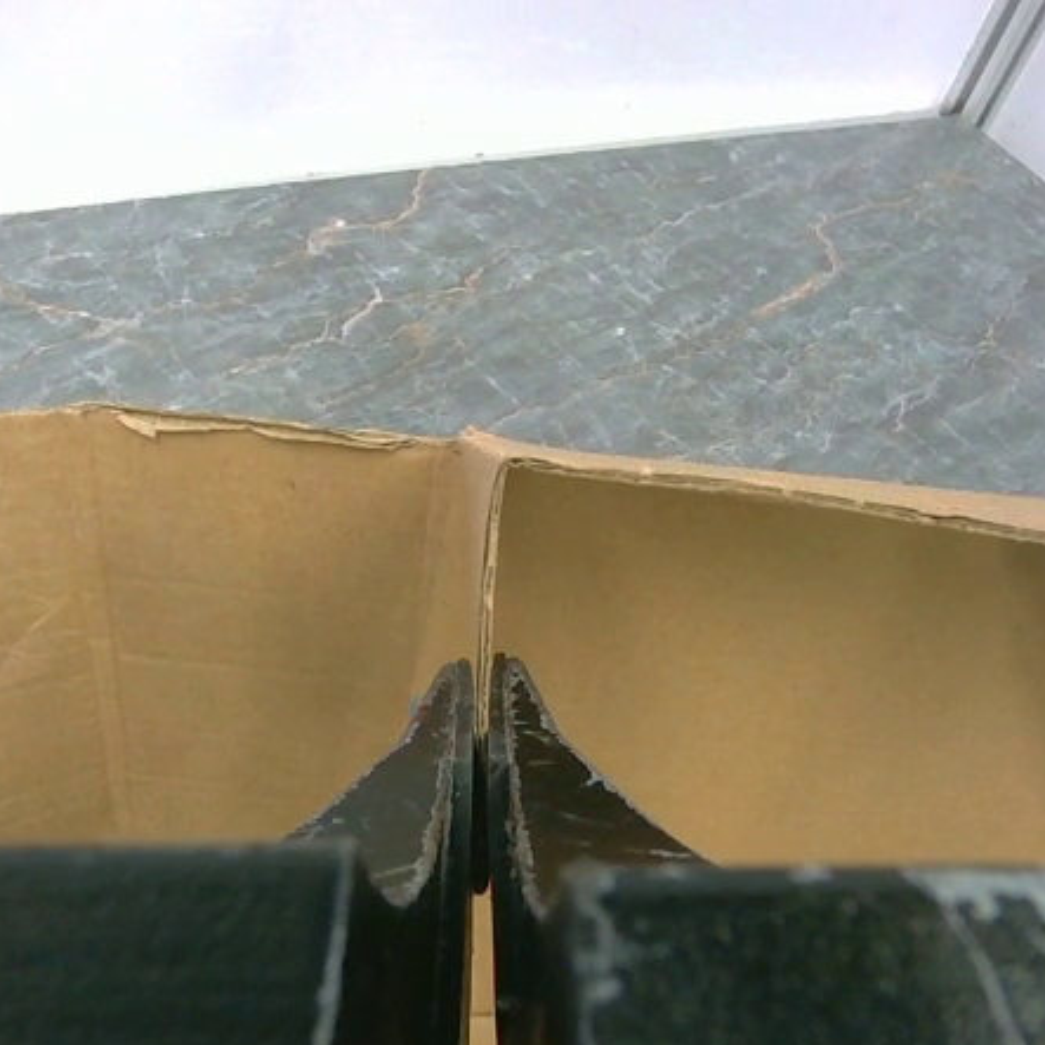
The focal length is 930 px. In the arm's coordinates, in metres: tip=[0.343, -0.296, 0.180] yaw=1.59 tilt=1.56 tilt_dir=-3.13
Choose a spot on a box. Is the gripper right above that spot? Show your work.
Box: pixel (1036, 701)
Going straight down, the gripper lands at: (422, 982)
Error right in the image ≈ 0.125 m
Error up in the image ≈ 0.025 m
Image right, in the arm's axes = (cos(yaw), sin(yaw)) = (cos(1.59), sin(1.59)) = (-0.019, 1.000)
Image up, in the arm's axes = (-sin(yaw), cos(yaw)) = (-1.000, -0.019)
Move = error right * image right + error up * image up = 0.125 * (-0.019, 1.000) + 0.025 * (-1.000, -0.019) = (-0.027, 0.125) m
Goal = tip + move = (0.343, -0.296) + (-0.027, 0.125) = (0.316, -0.171) m
Distance to move = sqrt((-0.027)^2 + 0.125^2) = 0.128 m
Lined up (within 0.02 m)? 0.128 >= 0.02, so no
